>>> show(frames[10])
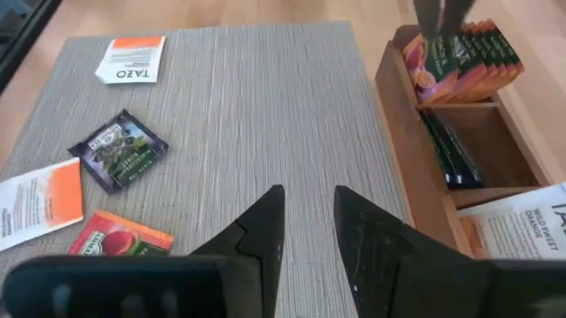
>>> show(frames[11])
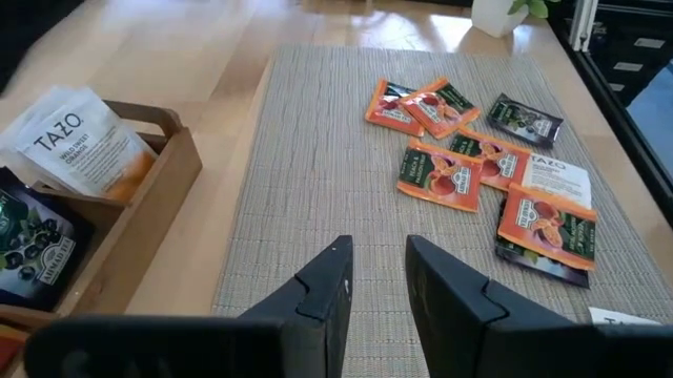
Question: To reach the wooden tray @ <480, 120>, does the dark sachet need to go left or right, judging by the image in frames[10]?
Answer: Right

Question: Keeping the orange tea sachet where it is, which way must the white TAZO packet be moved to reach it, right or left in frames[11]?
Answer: Right

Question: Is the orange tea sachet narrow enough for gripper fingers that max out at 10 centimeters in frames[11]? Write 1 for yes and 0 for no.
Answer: 1

